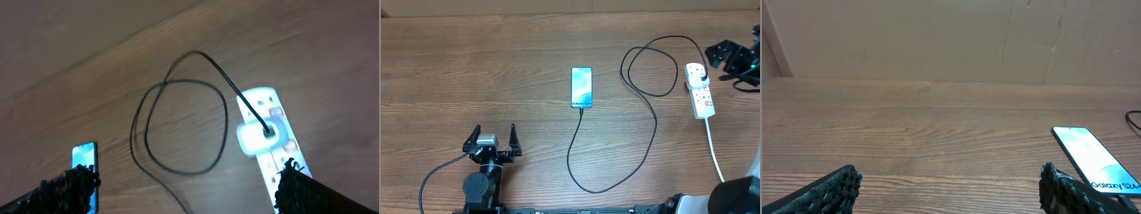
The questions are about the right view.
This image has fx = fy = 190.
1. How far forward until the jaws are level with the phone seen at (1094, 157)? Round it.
19 centimetres ahead.
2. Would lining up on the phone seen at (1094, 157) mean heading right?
Yes.
